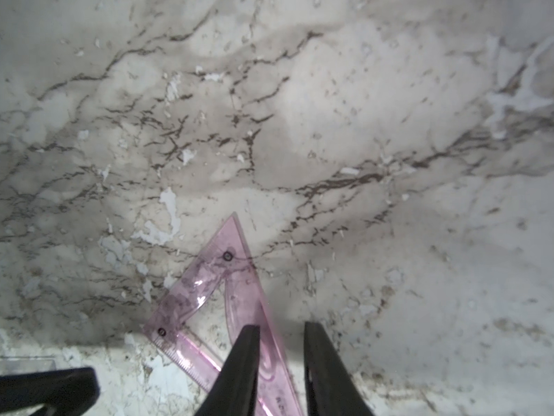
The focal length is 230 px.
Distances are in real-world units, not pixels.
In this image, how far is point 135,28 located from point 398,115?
104mm

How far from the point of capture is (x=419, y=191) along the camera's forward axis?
0.083 metres

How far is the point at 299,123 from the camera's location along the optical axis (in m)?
0.086

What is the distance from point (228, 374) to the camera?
0.220 feet

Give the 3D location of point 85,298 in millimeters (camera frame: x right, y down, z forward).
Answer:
(-95, 41, 115)

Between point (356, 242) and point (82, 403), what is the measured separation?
4.40 inches

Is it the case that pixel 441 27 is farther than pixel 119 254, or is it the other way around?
pixel 119 254

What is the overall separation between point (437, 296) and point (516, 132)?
0.057 m

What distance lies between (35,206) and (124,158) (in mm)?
55

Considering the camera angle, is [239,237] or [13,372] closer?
[239,237]

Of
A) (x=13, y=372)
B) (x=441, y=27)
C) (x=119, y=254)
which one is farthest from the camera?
(x=13, y=372)

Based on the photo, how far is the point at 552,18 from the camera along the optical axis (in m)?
0.070

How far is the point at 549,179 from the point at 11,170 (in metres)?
0.218

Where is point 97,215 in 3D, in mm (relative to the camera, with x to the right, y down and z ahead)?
(-82, 3, 107)

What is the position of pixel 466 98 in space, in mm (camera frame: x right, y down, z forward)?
(62, -33, 76)

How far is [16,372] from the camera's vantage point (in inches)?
5.16

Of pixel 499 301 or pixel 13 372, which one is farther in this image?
pixel 13 372

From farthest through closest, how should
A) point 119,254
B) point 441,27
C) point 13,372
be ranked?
point 13,372
point 119,254
point 441,27

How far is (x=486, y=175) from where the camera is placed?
3.10 inches

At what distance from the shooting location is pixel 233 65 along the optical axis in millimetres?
87

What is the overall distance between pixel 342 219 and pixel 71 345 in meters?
0.150

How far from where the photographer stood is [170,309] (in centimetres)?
10.7

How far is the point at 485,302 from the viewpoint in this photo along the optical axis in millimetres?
85
